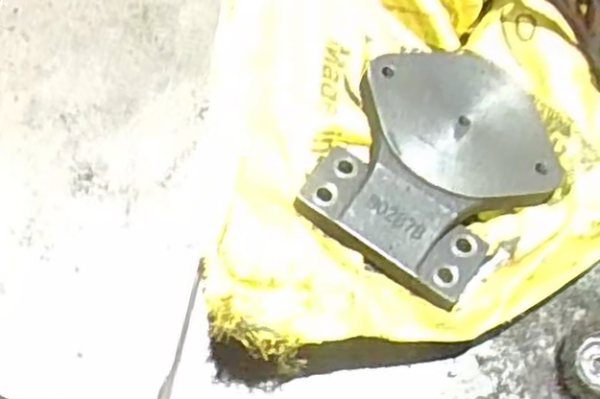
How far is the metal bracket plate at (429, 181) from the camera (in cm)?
55.4
